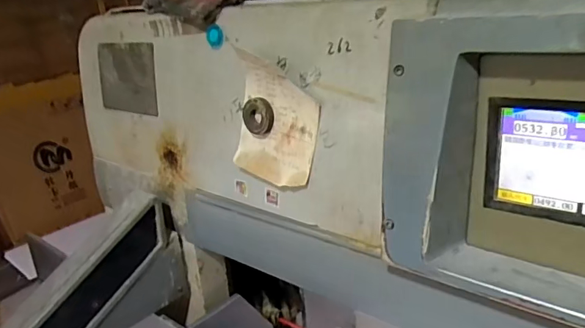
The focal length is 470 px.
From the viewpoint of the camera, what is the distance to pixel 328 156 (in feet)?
1.833

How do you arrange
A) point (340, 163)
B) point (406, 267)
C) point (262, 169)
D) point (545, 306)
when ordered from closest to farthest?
point (545, 306), point (406, 267), point (340, 163), point (262, 169)

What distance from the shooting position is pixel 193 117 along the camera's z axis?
2.322 ft

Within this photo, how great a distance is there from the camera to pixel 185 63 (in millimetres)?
694

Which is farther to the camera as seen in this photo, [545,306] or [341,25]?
[341,25]

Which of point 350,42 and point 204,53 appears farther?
point 204,53

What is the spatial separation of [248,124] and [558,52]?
37.2 centimetres

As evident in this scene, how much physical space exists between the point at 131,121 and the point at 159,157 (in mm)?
88

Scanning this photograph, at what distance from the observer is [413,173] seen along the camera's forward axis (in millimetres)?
456

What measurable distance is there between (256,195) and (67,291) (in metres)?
0.311

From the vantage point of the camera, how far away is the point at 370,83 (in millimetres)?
496

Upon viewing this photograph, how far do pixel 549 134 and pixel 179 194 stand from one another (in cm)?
55.4

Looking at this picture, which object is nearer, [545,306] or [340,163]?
[545,306]

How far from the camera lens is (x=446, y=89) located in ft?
1.381

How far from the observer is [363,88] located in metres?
0.505

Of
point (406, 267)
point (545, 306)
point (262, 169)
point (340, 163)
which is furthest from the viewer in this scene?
point (262, 169)

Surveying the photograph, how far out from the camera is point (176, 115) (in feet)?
2.414

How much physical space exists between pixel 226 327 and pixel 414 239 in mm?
513

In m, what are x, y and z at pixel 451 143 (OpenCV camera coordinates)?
(0.149, -0.019, 0.439)

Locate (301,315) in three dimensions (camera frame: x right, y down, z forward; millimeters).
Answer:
(19, 334, 1031)

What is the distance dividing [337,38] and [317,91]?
0.066m

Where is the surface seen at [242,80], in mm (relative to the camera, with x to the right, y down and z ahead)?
(-65, -110, 615)

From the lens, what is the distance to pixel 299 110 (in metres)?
0.571
